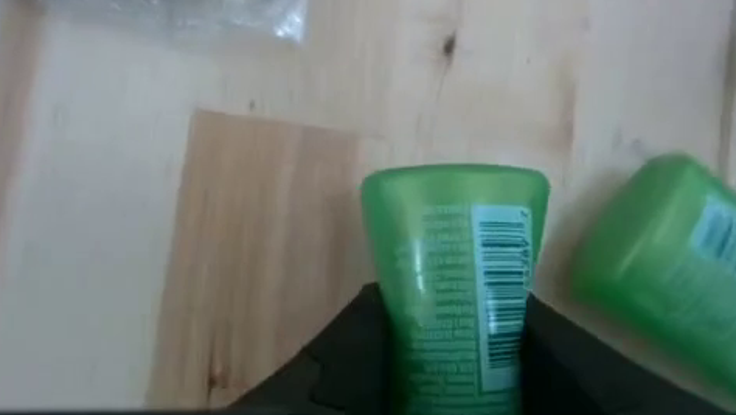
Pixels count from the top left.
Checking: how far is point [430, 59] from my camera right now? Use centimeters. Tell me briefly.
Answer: Point [430, 59] appears at a camera distance of 12 centimeters.
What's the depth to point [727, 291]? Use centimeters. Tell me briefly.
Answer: From where the picture was taken, point [727, 291] is about 9 centimeters away.
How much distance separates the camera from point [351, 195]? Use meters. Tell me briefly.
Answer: Relative to the camera, point [351, 195] sits at a depth of 0.12 meters.
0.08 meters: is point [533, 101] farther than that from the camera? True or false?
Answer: True.
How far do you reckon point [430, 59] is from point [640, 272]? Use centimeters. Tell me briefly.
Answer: The Euclidean distance from point [430, 59] to point [640, 272] measures 7 centimeters.
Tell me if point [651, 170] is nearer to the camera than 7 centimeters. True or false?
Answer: False.
